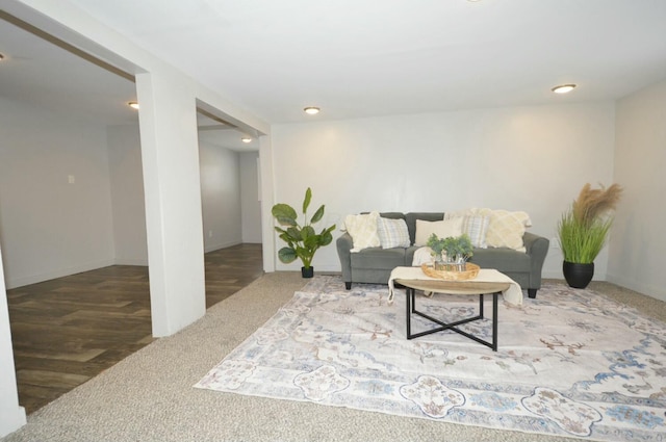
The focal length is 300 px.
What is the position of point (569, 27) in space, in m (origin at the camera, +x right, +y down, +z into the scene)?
(1.63, -1.34, 2.06)

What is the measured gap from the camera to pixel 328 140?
14.9 feet

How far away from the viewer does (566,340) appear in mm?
2217

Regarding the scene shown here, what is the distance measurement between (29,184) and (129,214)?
1314 mm

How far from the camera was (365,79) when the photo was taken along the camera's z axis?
9.62 feet

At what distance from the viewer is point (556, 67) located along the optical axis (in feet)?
8.91

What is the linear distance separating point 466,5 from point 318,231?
11.1ft

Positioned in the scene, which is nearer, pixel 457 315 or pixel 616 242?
pixel 457 315

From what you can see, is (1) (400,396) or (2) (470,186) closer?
(1) (400,396)

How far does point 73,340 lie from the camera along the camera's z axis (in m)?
2.37

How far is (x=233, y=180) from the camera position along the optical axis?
7480 mm

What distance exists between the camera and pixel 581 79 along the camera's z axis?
3033 mm

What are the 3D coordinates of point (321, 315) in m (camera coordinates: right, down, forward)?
(-0.11, 0.89, 2.81)

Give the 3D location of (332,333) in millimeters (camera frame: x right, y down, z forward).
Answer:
(-4, 914, 2434)

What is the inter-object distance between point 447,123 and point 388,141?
85 centimetres

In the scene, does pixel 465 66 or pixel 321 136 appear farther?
pixel 321 136

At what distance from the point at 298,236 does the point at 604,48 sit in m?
3.50

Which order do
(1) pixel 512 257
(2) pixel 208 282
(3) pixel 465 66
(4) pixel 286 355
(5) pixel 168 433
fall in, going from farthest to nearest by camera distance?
(2) pixel 208 282
(1) pixel 512 257
(3) pixel 465 66
(4) pixel 286 355
(5) pixel 168 433

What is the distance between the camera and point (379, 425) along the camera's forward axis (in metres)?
1.43

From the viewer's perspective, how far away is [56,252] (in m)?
4.25

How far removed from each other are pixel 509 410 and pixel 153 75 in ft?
10.4

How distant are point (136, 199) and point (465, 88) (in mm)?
5163

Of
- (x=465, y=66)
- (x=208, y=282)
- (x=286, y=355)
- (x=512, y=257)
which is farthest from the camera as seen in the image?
(x=208, y=282)
